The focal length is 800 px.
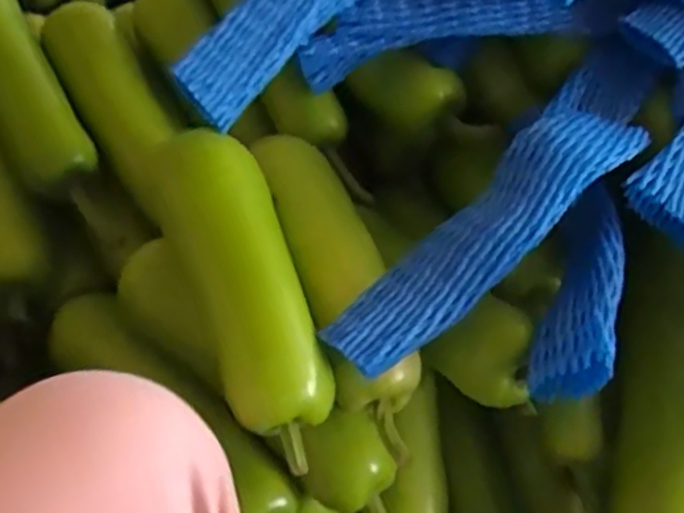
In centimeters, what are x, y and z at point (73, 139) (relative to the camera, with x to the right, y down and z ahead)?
(-19.6, -8.5, 58.1)

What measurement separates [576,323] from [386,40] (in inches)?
9.52

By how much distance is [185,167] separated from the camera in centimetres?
49.2

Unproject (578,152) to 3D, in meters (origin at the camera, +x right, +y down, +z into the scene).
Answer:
(0.139, -0.061, 0.466)

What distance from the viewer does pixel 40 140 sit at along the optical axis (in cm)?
56.7

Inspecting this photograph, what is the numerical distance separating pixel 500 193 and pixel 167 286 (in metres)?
0.22

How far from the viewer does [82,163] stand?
1.885 feet

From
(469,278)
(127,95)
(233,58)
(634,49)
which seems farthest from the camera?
(127,95)

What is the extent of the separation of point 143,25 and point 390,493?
0.43 meters

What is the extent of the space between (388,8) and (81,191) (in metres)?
0.25

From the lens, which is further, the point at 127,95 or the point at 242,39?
the point at 127,95

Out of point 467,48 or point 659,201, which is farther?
point 467,48

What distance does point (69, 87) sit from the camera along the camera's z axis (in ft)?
2.13

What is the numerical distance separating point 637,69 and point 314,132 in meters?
0.23

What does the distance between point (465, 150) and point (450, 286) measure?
0.572 feet

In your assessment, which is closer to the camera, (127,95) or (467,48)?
(467,48)

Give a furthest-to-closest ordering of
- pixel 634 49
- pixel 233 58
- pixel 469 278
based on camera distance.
pixel 634 49 → pixel 233 58 → pixel 469 278

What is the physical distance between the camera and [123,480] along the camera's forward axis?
351mm

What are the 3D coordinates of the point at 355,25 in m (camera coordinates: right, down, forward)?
(0.009, -0.158, 0.547)

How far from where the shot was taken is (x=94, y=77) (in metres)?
0.65

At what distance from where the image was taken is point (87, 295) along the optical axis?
1.924ft

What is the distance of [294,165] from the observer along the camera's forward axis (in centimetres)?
54.9

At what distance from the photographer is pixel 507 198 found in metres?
0.46
